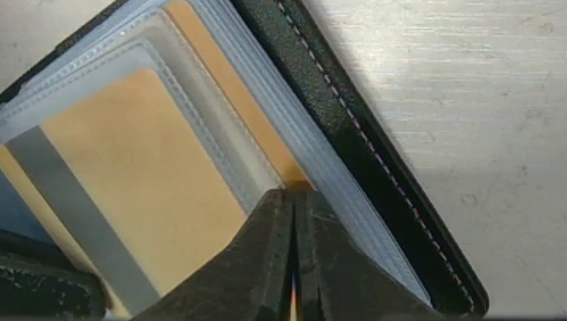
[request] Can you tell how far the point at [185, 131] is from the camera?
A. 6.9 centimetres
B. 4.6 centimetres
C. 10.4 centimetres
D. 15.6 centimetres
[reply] D.
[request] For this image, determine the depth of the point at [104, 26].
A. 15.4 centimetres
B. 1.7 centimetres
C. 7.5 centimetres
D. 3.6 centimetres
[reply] A.
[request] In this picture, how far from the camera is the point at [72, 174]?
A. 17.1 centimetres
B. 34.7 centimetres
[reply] A.
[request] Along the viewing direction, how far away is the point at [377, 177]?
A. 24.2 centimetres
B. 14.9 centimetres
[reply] B.
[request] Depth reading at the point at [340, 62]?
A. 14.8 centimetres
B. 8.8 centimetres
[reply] A.
